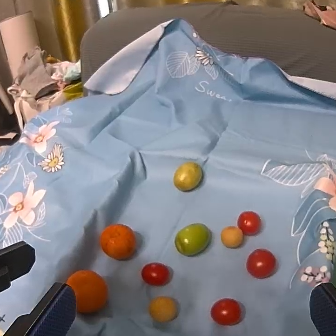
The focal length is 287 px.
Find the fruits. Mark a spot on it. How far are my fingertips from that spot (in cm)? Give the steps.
Where the fingertips would meet: pixel (196, 281), depth ~ 12.9 cm
Fruits: pixel (191, 239), depth ~ 31.1 cm
Forward = object depth - fingertip depth = 31.1 - 12.9 = 18.2 cm
Right of the fingertips ~ -0.4 cm
Down from the fingertips ~ 0.4 cm
Total distance = sqrt(forward**2 + right**2 + down**2) = sqrt(18.2**2 + (-0.4)**2 + 0.4**2) = 18.2 cm
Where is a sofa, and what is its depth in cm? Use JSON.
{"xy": [241, 23], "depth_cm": 56.1}
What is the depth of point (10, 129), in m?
1.237
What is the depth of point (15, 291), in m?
0.286
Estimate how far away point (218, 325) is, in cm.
26.0
